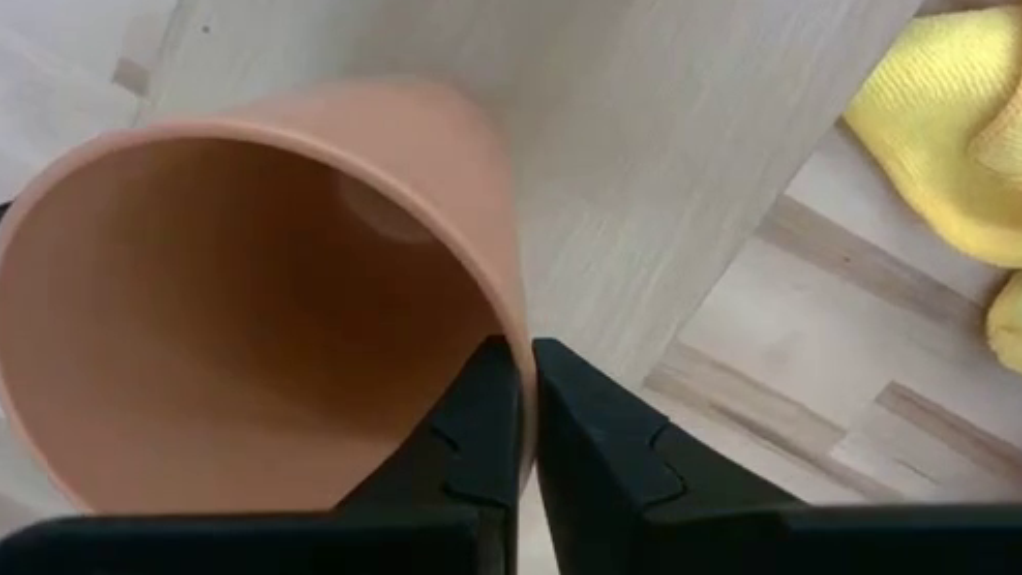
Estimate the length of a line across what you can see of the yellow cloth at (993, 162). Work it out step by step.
Physical span: about 8.9 cm
Edges: (993, 9), (993, 263)
Apparent span = 263 - 9 = 254 px
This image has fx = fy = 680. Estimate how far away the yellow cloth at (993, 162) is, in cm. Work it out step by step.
Distance = focal length * physical span / apparent span = 680 * 8.9 / 254 = 23.8 cm
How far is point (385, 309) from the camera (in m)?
0.19
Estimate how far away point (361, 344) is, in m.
0.18
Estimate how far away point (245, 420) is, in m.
0.14
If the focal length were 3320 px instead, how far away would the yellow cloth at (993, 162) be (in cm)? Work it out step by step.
Distance = focal length * physical span / apparent span = 3320 * 8.9 / 254 = 116.3 cm
